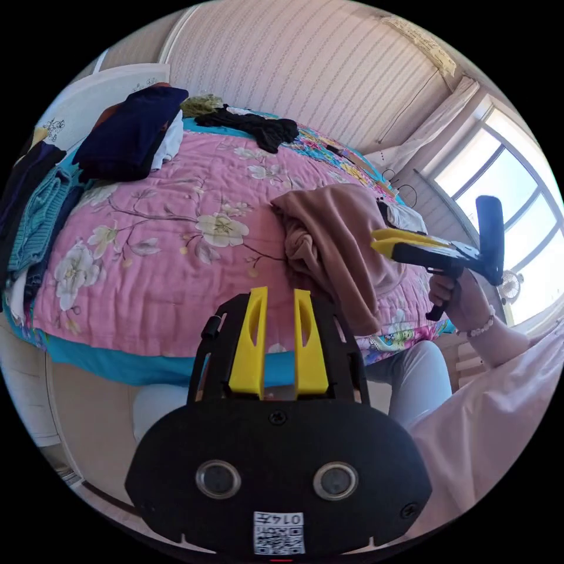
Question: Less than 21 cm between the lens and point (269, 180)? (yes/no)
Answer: No.

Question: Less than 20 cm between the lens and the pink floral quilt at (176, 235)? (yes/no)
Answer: No.

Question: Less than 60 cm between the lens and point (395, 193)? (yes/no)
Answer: No.

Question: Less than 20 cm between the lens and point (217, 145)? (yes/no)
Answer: No.

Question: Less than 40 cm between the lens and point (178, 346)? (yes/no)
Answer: Yes.

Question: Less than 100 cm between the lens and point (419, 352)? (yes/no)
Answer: Yes.

